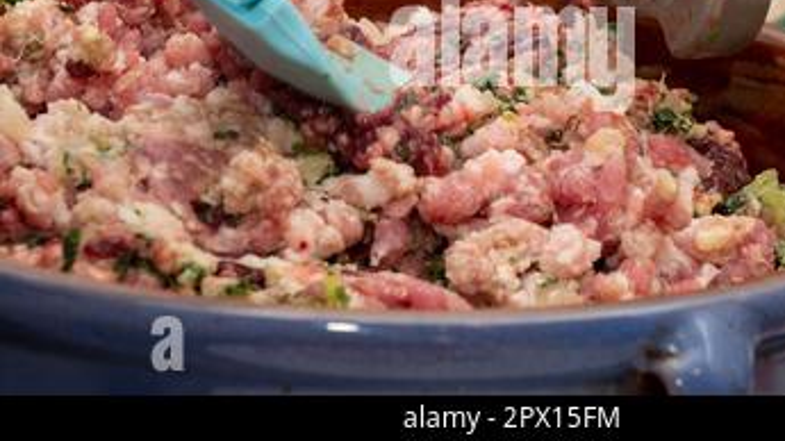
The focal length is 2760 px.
Q: Could you estimate how far point (117, 255) is from the camera in centimetres? No need to be exact. Say it as you would aloud.
A: Sixty-five centimetres
Q: What's the camera's distance to point (55, 287) in centimetres? No need to be exact. Say it as you would aloud.
A: Sixty-one centimetres
Q: Checking: how far is the bowl handle at (706, 353) from my camera right now in centimetres? No need to be exact. Say it as you would aloud.
A: Sixty-one centimetres
Q: Is point (426, 26) or is point (645, 323) the farther one from the camera?
A: Point (426, 26)
